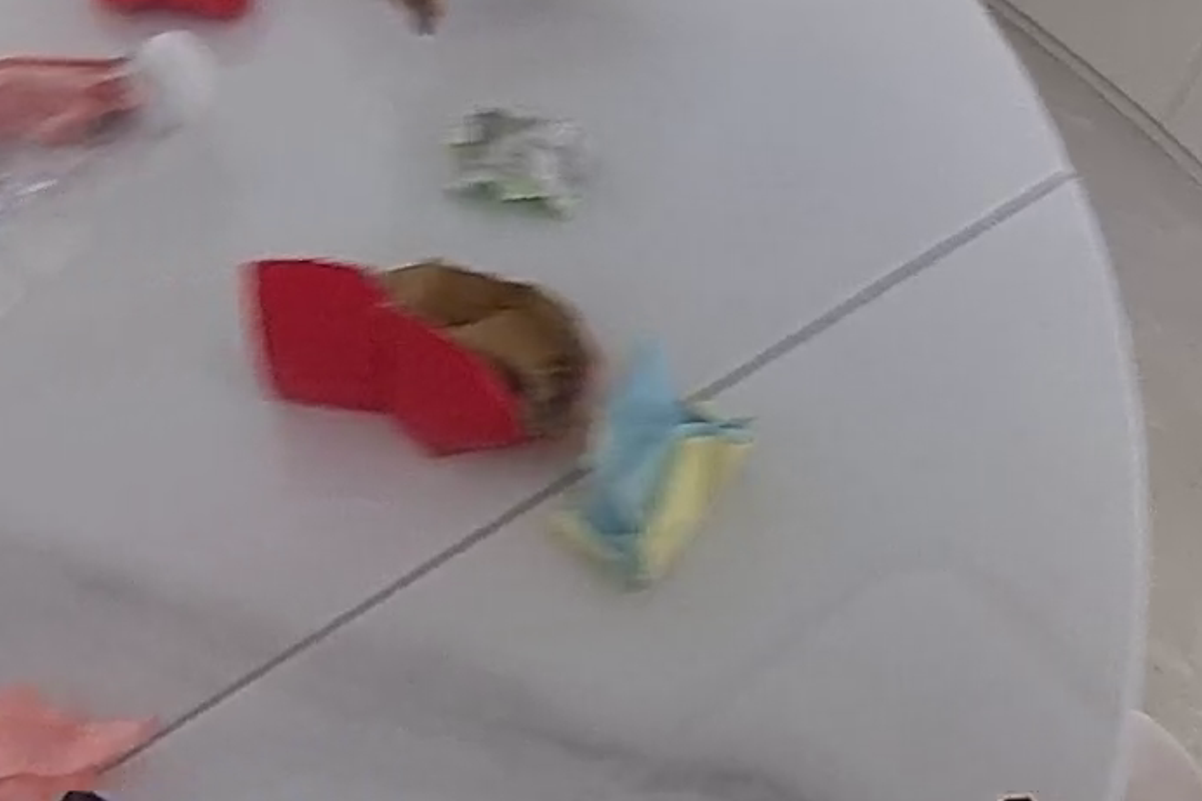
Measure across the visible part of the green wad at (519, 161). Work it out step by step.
Actual span ≈ 4.8 cm
Edges: (449, 144), (585, 178)
Span in the image = √((585 - 449)² + (178 - 144)²) = 140 px
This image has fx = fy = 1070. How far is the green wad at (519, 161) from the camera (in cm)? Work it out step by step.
Distance from the camera = focal length × actual span / span in the image = 1070 × 4.8 / 140 = 36.7 cm
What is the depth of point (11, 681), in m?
0.265
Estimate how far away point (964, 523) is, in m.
0.316
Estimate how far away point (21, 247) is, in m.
0.330
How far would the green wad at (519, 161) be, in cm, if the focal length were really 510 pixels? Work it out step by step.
Distance from the camera = focal length × actual span / span in the image = 510 × 4.8 / 140 = 17.5 cm
